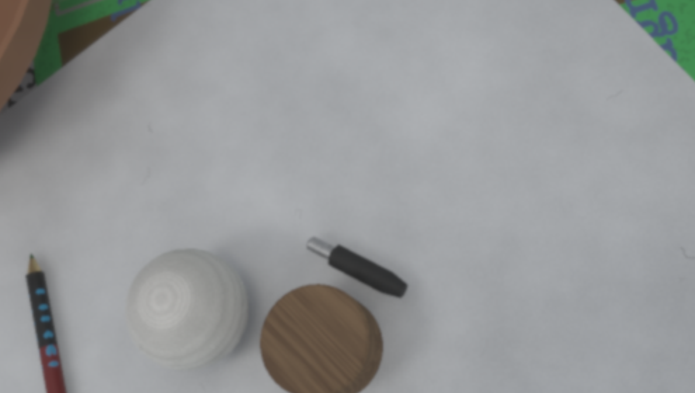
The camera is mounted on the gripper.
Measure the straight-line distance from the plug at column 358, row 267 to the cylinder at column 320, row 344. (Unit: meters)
0.034 m.
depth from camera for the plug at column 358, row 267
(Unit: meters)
0.310 m.
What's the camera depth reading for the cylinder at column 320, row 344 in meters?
0.289 m.
